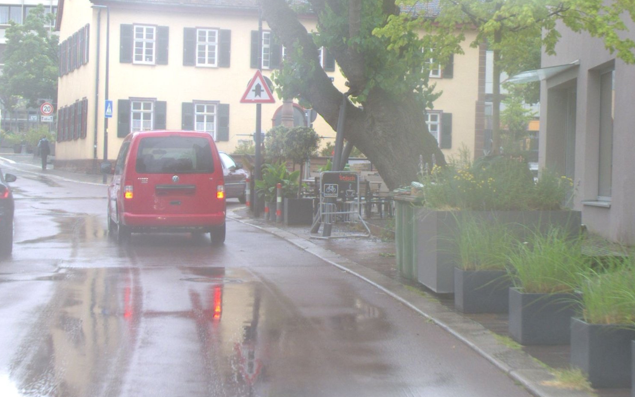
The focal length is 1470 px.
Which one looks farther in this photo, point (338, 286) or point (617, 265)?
point (338, 286)

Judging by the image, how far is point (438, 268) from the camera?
51.5 ft

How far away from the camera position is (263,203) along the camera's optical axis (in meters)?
32.8

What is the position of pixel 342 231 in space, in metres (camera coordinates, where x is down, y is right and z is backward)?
(0.56, 0.43, -25.19)

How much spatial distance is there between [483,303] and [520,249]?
2.21 feet

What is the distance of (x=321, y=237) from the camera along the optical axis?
963 inches

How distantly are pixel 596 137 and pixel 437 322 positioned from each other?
1422 centimetres

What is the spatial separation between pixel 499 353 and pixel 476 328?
5.34ft

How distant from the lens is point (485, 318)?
13281mm

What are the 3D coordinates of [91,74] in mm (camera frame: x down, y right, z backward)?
(-5345, -9876, -63898)

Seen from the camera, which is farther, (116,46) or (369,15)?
(116,46)

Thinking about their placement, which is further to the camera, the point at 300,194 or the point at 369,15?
the point at 300,194

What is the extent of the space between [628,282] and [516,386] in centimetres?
101

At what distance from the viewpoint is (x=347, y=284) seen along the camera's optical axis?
56.5ft

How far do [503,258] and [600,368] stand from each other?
4673 mm

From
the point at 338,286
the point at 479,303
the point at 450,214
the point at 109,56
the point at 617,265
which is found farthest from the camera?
the point at 109,56

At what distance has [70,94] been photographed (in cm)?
7889

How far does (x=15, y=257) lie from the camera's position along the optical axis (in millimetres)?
20775

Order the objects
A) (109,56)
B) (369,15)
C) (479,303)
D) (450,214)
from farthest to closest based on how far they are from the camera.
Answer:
1. (109,56)
2. (369,15)
3. (450,214)
4. (479,303)

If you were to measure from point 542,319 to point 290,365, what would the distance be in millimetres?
20717

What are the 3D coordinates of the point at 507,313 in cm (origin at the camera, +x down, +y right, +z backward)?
(106, 176, -1366)

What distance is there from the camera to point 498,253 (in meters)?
13.9

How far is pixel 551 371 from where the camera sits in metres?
10.3
